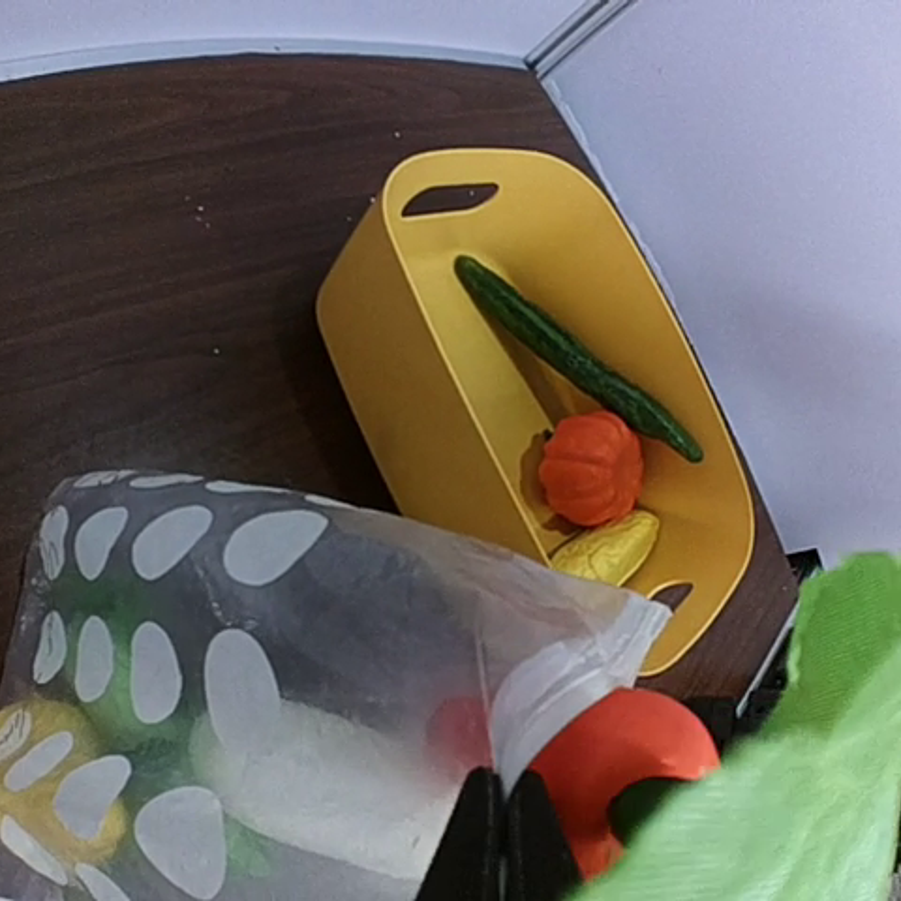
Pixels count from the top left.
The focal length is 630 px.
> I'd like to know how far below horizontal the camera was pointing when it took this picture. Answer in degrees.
approximately 51°
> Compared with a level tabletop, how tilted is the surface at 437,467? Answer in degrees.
approximately 84°
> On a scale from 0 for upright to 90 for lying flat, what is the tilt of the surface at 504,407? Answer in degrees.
approximately 89°
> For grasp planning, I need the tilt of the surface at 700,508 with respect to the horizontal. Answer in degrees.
approximately 83°
